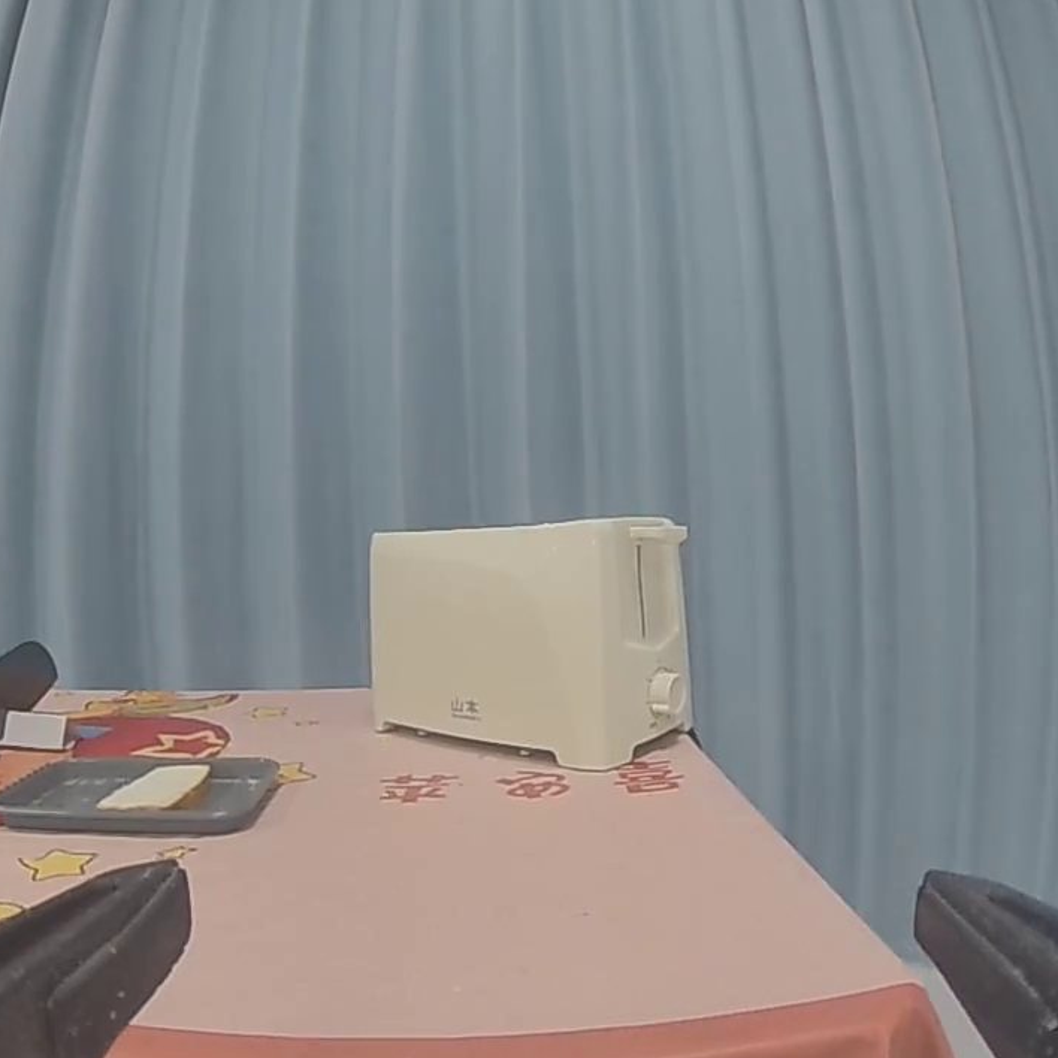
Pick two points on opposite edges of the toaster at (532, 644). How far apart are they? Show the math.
Actual span ≈ 24.0 cm
Opposite edges: (371, 649), (685, 641)
Span in pixels = √((685 - 371)² + (649 - 641)²) = 314 px
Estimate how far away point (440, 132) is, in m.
1.308
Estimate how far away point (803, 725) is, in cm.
131.9
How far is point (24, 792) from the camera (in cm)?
37.9
